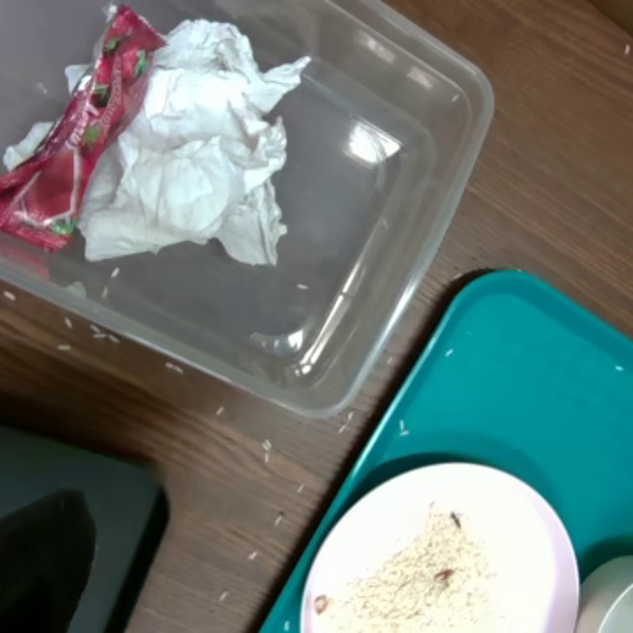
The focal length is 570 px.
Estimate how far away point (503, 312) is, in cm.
39.0
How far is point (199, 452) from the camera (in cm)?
34.8
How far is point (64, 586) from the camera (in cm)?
8.7
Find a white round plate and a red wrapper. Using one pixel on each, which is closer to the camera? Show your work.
White round plate: pixel (512, 521), depth ≈ 38.4 cm
Red wrapper: pixel (27, 203), depth ≈ 29.3 cm
Compare the depths: 29.3 < 38.4
Closer: red wrapper
